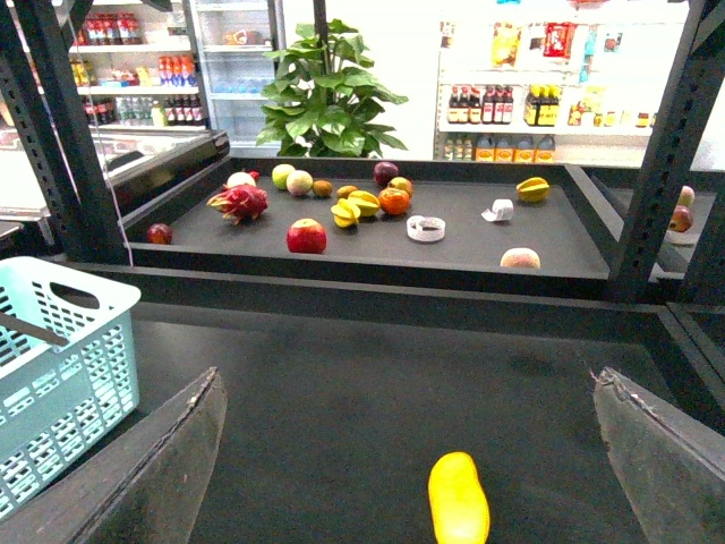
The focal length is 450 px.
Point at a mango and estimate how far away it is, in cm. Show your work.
Pixel: (458, 499)
Endpoints: (430, 503), (484, 495)
Size in pixels = √((484 - 430)² + (503 - 495)²) = 55 px
Actual size ≈ 6.2 cm
Distance = focal length × actual size / size in pixels = 450 × 6.2 / 55 = 50.7 cm
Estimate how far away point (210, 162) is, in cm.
159.6
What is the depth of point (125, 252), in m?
1.003
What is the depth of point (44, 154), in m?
0.866
